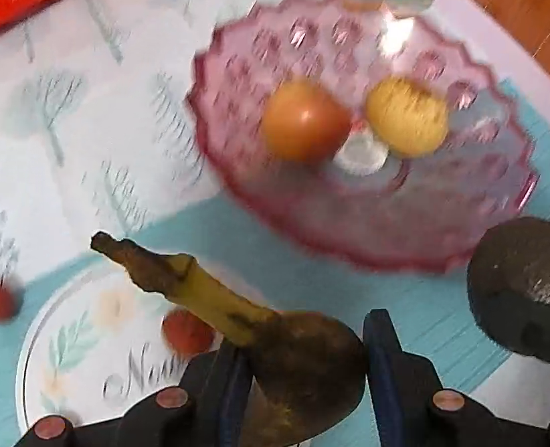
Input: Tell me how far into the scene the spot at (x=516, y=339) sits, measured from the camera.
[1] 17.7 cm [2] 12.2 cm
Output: [2]
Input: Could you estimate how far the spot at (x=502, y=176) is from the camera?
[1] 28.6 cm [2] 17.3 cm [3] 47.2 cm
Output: [1]
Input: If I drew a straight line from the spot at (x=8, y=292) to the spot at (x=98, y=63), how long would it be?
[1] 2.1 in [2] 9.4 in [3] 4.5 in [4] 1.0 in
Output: [2]
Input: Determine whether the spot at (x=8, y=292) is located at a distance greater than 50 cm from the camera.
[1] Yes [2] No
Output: [2]
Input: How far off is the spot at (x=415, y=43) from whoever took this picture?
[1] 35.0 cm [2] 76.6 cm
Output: [1]
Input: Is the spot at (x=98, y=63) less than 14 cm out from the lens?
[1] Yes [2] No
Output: [2]
